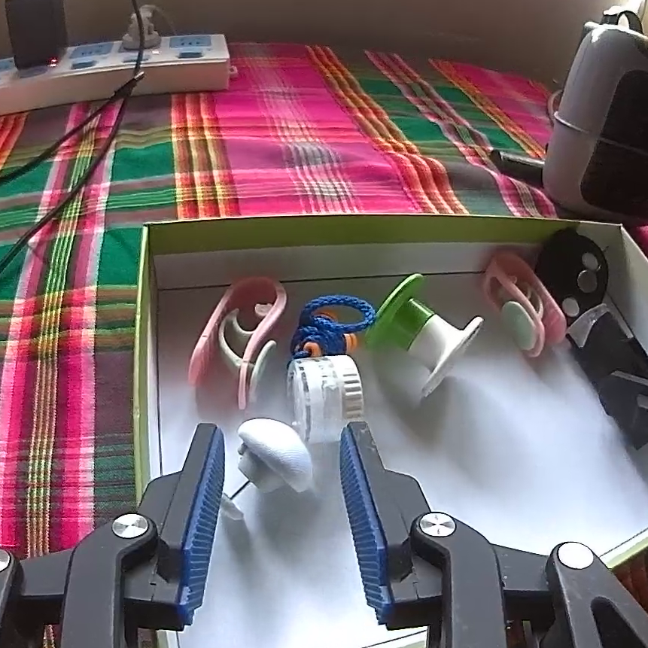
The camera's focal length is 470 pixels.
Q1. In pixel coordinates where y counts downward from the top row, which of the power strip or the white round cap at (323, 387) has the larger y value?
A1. the white round cap

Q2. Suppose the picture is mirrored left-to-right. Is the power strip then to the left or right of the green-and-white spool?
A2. right

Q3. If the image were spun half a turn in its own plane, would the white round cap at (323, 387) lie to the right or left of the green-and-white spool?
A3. right

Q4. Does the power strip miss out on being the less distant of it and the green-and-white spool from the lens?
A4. yes

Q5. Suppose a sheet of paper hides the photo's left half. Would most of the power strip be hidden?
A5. yes

